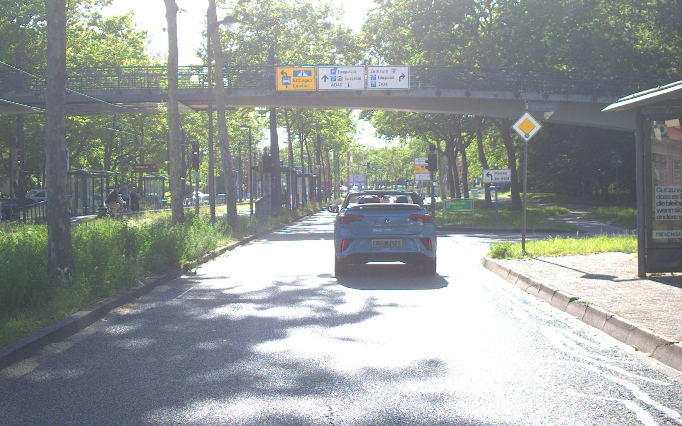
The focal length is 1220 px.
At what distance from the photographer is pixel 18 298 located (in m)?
13.3

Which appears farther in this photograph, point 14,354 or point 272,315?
point 272,315

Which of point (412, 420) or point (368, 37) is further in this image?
point (368, 37)

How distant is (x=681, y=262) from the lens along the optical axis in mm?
16867

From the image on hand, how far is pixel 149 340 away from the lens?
12.1 metres

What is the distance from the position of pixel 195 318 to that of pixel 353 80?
3741 cm

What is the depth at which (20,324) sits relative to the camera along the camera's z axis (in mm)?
12378

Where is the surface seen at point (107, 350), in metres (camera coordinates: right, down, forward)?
(-2.15, 1.32, 11.32)

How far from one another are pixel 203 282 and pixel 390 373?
993cm

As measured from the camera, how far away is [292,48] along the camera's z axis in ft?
198

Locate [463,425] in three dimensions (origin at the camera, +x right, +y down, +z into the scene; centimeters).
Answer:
(80, 138, 778)

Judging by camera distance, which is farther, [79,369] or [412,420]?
[79,369]

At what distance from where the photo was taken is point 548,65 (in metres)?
56.7

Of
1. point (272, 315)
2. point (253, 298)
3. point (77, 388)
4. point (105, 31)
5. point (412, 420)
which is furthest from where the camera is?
point (105, 31)

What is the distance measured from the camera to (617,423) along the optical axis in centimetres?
784

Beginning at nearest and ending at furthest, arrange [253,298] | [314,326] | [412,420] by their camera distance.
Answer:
1. [412,420]
2. [314,326]
3. [253,298]

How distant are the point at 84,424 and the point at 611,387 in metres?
4.00

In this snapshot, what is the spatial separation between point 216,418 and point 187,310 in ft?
23.4

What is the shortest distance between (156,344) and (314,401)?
3.55 metres

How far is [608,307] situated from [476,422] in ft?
20.5

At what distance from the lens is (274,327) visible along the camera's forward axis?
518 inches

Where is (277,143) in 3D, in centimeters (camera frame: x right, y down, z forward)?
(-273, -285, 5388)

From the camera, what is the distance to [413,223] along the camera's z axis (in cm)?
1999
